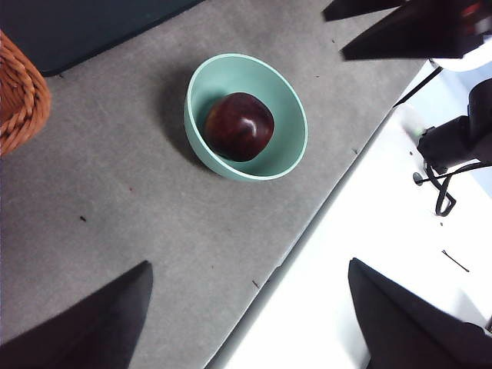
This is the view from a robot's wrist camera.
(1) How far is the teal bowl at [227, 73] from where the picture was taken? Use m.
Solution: The camera is 0.332 metres from the teal bowl at [227, 73].
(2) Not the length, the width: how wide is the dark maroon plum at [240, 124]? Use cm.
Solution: Probably around 5.9 centimetres.
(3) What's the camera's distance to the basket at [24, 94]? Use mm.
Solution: 219 millimetres.
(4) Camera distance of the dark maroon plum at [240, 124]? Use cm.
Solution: Roughly 30.2 centimetres from the viewpoint.
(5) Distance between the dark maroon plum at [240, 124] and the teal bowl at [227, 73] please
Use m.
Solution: Best guess: 0.063 metres.
